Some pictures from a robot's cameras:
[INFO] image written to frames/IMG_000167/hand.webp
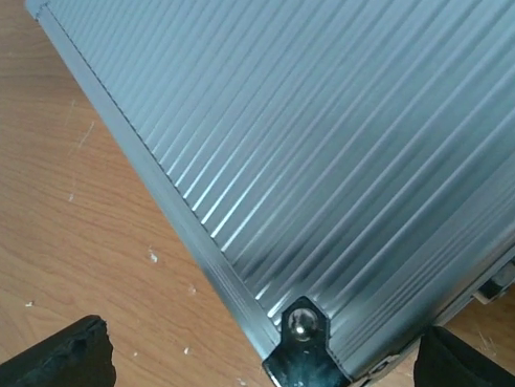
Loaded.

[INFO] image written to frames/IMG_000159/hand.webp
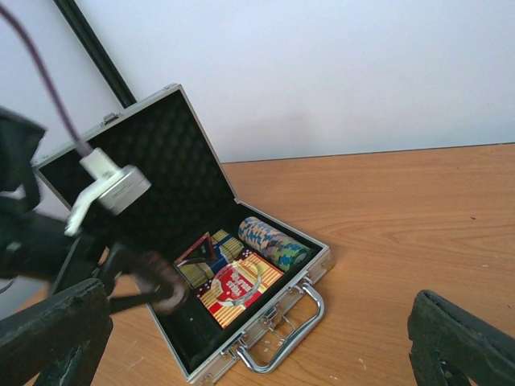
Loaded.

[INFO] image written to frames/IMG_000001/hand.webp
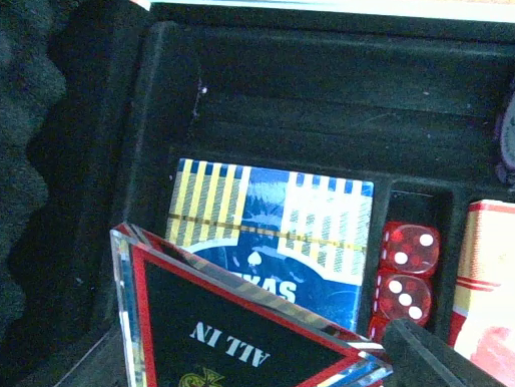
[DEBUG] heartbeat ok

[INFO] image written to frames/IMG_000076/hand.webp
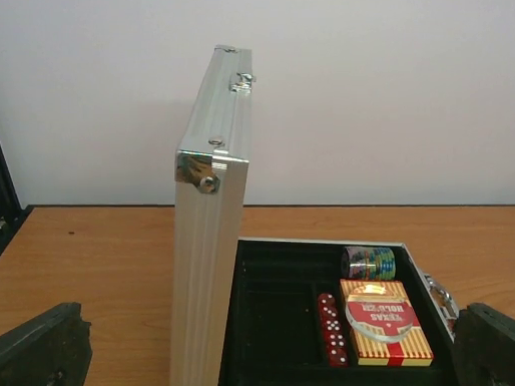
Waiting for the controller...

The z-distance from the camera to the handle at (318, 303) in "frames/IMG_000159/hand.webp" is 334 mm.
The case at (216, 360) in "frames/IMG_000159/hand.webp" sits 310 mm from the camera.
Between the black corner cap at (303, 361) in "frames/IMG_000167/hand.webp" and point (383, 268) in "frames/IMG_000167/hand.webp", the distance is 24 mm.
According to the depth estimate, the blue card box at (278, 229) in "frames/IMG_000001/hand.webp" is 124 mm from the camera.
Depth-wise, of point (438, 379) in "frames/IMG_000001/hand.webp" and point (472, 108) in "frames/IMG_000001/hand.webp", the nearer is point (438, 379) in "frames/IMG_000001/hand.webp".
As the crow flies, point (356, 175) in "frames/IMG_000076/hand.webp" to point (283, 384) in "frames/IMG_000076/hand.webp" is 352 mm.
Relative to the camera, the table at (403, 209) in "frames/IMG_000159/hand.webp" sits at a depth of 415 mm.
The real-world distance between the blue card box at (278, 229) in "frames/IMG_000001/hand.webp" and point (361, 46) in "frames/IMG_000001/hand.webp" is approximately 64 mm.
